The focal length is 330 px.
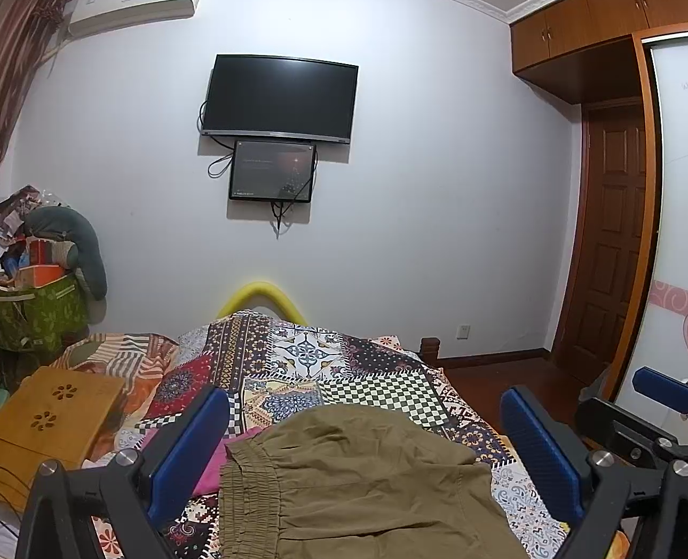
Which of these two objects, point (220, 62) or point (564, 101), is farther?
point (564, 101)

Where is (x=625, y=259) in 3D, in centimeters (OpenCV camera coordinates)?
(180.1, -15.8, 153.4)

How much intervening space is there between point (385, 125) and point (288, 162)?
568mm

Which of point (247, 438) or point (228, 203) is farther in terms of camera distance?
point (228, 203)

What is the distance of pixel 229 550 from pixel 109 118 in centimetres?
191.2

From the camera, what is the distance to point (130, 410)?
0.722 meters

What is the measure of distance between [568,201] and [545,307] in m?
0.849

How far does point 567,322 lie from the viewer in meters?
2.014

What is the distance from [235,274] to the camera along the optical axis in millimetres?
1614

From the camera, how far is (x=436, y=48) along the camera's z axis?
5.091 ft

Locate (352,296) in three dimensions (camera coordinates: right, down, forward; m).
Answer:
(0.043, 0.092, 1.787)

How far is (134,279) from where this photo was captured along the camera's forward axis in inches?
58.31

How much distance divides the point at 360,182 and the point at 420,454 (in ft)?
4.678

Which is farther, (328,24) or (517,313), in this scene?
(517,313)

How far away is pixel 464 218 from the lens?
6.012 ft

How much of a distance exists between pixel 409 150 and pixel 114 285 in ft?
5.785

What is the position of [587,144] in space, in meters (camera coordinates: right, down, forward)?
(1.781, -1.035, 1.783)

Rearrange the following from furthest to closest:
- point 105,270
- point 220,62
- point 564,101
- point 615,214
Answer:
point 564,101 > point 615,214 > point 105,270 > point 220,62

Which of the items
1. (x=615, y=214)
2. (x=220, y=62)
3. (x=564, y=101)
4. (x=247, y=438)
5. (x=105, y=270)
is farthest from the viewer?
(x=564, y=101)

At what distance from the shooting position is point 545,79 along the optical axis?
159.4 centimetres

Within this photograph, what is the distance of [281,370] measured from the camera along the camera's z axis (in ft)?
2.517

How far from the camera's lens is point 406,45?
1514mm

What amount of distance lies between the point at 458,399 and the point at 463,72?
1865mm
